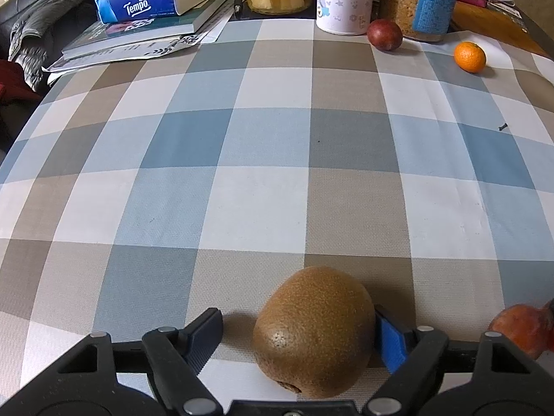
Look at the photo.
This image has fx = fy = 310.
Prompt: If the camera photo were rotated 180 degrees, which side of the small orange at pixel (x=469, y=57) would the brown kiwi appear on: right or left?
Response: right

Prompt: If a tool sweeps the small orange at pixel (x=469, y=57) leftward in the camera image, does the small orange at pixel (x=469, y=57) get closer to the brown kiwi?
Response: yes

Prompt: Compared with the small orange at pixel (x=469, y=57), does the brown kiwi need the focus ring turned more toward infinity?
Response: no

